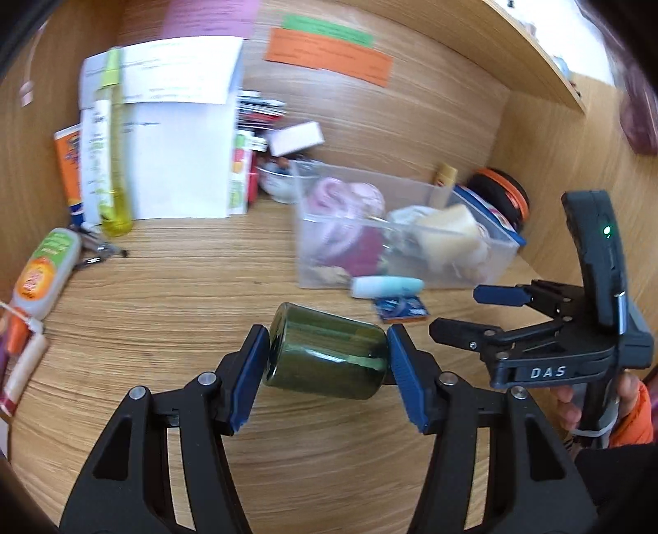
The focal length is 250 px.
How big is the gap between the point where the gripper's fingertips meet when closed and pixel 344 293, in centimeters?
10.2

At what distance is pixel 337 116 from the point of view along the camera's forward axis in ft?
1.213

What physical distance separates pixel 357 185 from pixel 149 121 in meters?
0.264

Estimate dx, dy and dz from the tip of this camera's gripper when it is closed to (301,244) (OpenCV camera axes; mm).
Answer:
(-21, -51, 64)

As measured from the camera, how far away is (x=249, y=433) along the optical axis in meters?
0.114

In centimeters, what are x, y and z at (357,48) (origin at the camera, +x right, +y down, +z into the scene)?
(4.6, -35.1, 29.5)

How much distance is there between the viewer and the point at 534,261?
0.394 metres

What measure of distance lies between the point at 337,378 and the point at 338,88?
413 millimetres

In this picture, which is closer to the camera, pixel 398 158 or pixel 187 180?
pixel 187 180

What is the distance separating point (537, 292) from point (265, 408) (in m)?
0.231

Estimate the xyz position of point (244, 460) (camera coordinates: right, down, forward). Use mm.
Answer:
(-45, 105, 100)

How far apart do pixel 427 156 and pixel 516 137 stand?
23.5 centimetres

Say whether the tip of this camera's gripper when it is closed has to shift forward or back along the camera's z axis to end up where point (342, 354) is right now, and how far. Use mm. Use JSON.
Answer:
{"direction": "back", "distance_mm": 27}

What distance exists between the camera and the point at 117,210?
210mm

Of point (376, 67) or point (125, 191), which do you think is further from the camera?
point (376, 67)

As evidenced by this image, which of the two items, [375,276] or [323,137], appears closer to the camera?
[375,276]

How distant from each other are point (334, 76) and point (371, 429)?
1.477 feet

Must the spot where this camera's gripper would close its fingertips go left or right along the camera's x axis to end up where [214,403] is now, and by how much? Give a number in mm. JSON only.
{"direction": "left", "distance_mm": 36}

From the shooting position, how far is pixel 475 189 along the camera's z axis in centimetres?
46.4

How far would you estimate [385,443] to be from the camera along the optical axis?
0.406 feet

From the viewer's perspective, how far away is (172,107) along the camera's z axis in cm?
19.5

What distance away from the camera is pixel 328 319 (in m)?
0.112

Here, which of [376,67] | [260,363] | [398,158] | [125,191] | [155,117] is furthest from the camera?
[398,158]

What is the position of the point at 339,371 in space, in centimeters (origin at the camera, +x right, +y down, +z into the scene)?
(0.5, 4.6, 10.2)

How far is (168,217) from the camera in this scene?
270 mm

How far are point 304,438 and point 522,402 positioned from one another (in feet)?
0.377

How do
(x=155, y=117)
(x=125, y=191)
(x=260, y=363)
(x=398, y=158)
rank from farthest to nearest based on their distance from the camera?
(x=398, y=158) > (x=125, y=191) > (x=155, y=117) > (x=260, y=363)
